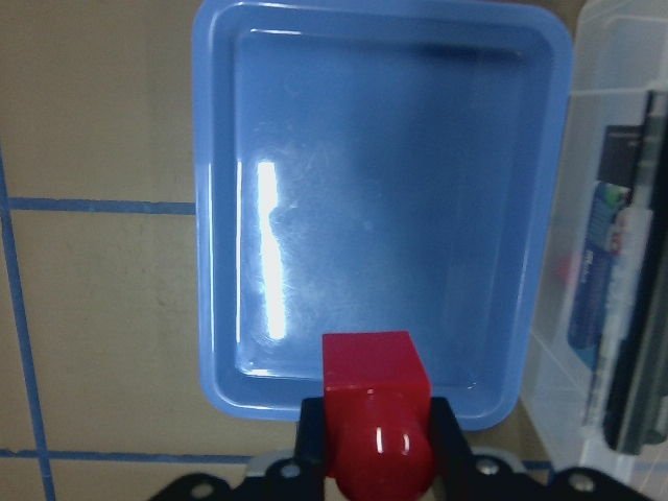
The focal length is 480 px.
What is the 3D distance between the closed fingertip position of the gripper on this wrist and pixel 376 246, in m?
0.243

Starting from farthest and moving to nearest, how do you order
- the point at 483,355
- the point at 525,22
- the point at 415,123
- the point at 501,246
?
the point at 483,355 → the point at 501,246 → the point at 415,123 → the point at 525,22

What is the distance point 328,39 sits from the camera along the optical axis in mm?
352

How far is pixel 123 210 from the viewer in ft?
1.266

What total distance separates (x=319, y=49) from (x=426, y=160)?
114 millimetres

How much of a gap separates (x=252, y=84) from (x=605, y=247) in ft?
0.859

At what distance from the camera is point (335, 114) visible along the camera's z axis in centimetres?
36.7

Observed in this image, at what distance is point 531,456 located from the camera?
449mm

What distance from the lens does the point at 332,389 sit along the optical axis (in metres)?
0.139

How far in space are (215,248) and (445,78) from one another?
0.214m

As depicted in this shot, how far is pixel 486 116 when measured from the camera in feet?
1.207

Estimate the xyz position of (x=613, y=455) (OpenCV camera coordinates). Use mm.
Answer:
(141, 104, 246)

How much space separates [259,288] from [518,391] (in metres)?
0.232

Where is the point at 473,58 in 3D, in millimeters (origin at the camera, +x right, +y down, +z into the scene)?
(101, -143, 357)

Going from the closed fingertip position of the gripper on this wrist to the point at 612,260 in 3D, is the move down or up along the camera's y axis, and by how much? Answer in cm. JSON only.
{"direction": "up", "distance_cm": 5.3}

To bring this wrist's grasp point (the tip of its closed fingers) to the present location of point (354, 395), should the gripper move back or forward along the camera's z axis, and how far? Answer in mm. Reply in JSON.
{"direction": "back", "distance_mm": 21}

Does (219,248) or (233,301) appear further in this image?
(233,301)

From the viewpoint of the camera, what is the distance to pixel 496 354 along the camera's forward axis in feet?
1.332

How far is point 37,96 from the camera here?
14.31 inches

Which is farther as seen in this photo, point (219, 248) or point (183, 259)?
point (183, 259)

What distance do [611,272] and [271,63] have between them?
26.4 cm

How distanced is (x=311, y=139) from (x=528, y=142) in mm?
162

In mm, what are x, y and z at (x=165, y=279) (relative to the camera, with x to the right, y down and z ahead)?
(-142, 22, 401)

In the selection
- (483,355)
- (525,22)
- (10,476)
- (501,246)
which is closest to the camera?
(525,22)

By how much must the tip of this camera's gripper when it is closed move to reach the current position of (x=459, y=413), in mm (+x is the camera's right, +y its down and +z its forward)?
(92, 79, 250)

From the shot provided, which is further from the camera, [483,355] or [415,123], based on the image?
[483,355]

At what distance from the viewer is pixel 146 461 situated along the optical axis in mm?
450
